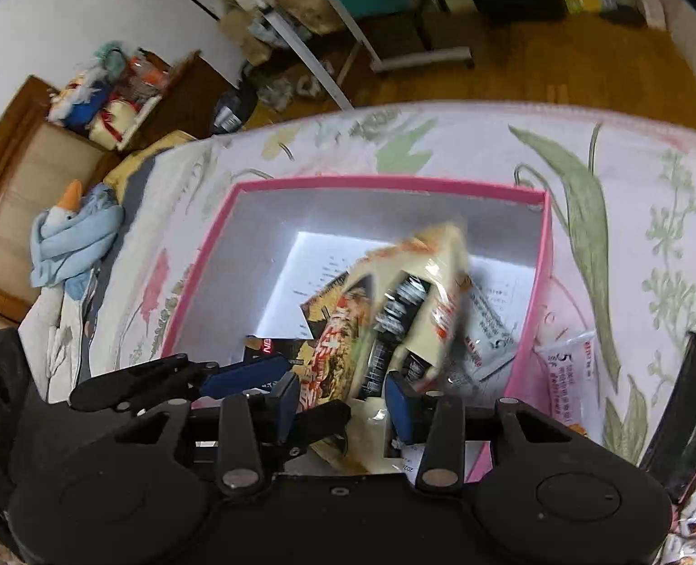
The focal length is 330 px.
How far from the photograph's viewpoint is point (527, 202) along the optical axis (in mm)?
172

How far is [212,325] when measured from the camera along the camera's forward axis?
1.086ft

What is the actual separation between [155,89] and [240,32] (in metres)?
0.634

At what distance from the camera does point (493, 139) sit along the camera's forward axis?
30.8 centimetres

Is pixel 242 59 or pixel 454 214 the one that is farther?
pixel 242 59

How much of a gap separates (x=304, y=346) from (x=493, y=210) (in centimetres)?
20.2

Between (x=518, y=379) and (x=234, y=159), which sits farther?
(x=234, y=159)

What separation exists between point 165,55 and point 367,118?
1422mm

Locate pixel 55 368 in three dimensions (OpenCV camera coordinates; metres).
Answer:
(-0.883, 0.241, 0.713)

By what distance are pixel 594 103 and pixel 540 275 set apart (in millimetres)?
984

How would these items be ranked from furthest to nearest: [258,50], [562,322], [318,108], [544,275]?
[258,50], [318,108], [562,322], [544,275]

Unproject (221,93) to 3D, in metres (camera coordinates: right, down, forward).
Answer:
(-0.479, -0.740, 1.095)

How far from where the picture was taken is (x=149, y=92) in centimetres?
93.6

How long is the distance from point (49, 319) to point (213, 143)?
74.9cm

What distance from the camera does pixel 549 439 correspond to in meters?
0.068

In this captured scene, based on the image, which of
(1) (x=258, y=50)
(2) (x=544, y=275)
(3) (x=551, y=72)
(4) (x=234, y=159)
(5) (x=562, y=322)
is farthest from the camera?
(1) (x=258, y=50)

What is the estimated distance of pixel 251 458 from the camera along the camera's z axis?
60mm

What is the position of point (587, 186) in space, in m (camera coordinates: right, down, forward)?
(0.213, -0.089, 0.237)

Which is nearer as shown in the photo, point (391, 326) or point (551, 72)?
point (391, 326)

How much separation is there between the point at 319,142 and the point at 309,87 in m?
1.050

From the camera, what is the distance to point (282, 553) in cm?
3.7

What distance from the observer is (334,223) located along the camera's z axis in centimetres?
33.9

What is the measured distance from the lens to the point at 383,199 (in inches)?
9.84
